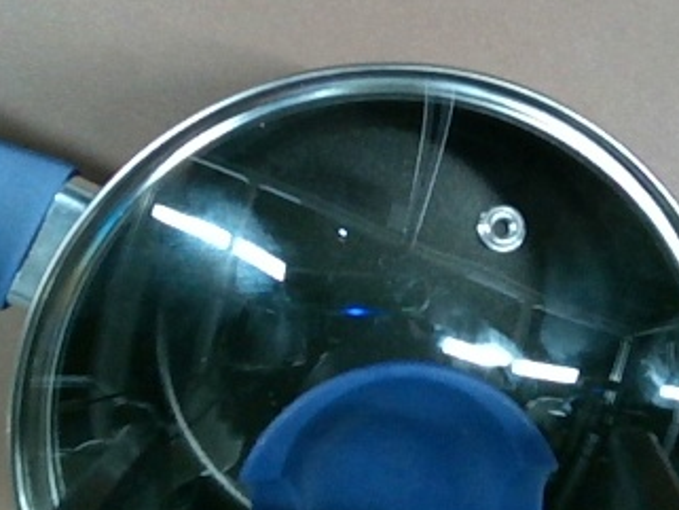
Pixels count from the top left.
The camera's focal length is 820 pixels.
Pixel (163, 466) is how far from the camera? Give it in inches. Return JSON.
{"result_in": 6.3}
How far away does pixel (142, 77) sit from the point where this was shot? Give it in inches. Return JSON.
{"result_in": 10.6}
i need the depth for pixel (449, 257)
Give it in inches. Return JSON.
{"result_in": 8.2}
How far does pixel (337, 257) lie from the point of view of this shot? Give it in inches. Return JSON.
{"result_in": 8.3}
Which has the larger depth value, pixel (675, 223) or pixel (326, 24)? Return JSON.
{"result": "pixel (326, 24)"}
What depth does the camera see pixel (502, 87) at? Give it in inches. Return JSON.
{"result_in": 7.3}
